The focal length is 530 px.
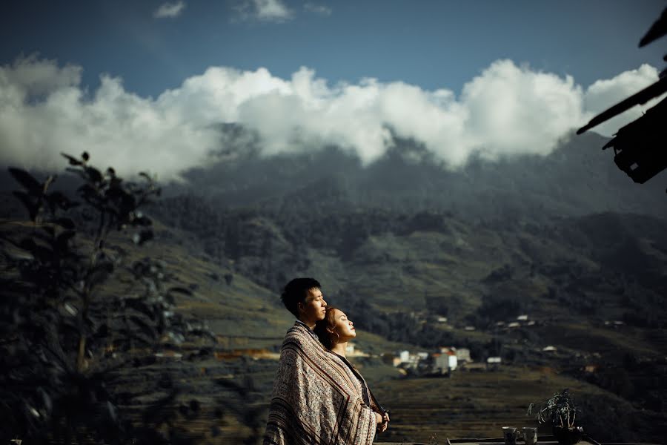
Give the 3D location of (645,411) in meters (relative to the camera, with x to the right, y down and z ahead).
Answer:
(34.69, 21.08, 59.19)

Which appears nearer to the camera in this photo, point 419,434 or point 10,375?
point 10,375

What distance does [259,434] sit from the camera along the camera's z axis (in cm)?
359

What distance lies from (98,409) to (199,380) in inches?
2604

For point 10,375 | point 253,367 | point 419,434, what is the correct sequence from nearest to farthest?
point 10,375
point 419,434
point 253,367

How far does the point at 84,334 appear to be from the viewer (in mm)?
3217

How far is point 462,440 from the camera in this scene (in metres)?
7.11

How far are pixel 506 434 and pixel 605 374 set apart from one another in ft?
271

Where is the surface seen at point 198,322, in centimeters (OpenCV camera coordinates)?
(-94, 70, 373)

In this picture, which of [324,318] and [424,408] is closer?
[324,318]

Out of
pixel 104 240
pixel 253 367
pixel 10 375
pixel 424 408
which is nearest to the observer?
pixel 10 375

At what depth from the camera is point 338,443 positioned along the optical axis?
364cm

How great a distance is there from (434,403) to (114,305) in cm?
6508

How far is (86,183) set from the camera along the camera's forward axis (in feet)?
11.8

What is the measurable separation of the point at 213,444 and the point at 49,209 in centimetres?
2555

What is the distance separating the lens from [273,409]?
12.4 ft

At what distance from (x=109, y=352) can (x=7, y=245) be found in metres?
1.02

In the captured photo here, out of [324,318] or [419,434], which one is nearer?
[324,318]

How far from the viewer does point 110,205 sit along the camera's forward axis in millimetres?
3660

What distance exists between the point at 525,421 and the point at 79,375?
50.4 m

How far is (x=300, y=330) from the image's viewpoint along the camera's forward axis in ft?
12.7

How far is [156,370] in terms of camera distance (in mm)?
63688

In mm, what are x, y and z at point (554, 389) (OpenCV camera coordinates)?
(29382, 22197, 70625)
